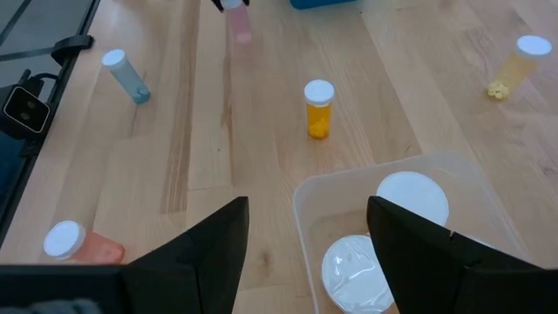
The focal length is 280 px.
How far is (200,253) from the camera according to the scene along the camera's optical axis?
0.063m

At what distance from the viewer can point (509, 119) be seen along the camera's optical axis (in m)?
0.279

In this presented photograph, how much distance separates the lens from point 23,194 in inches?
11.67

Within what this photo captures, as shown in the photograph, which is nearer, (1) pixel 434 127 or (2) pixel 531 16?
(1) pixel 434 127

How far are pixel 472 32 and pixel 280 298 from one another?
0.380 meters

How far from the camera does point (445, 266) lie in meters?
0.062

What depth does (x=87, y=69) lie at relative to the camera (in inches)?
15.56

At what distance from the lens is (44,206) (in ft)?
0.938

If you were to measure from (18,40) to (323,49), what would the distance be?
8.714 feet

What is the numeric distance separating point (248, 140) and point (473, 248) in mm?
252

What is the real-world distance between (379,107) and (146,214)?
262mm

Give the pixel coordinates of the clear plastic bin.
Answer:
(304, 196)

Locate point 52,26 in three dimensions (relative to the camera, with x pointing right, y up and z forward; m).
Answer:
(-1.689, 0.977, 2.069)

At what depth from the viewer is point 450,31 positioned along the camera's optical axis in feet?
1.159

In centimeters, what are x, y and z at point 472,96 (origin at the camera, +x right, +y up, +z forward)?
(20.5, 6.6, 29.9)

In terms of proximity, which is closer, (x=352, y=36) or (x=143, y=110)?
(x=143, y=110)

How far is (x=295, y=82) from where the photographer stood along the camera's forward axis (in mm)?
337

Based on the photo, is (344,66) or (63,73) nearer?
(344,66)
